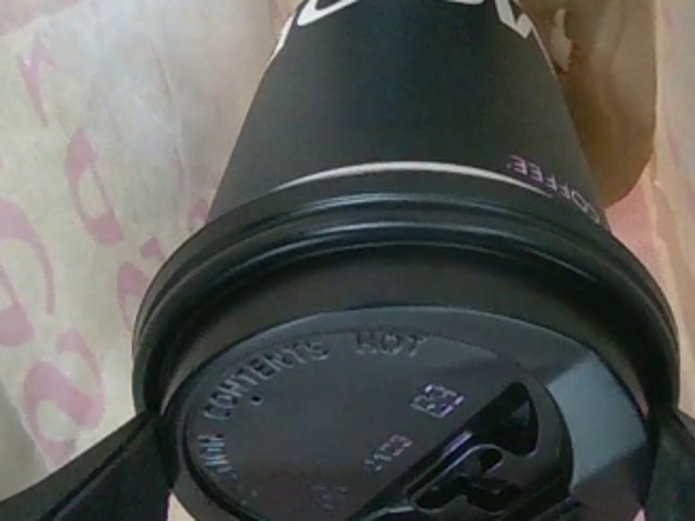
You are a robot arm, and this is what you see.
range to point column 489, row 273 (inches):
5
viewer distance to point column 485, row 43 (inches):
7
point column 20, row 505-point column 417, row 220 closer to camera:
point column 20, row 505
